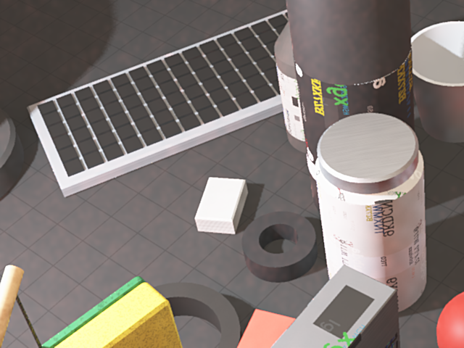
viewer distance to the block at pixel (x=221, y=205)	860mm
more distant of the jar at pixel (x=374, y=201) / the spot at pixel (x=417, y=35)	The spot at pixel (x=417, y=35)
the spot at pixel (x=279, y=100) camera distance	951mm
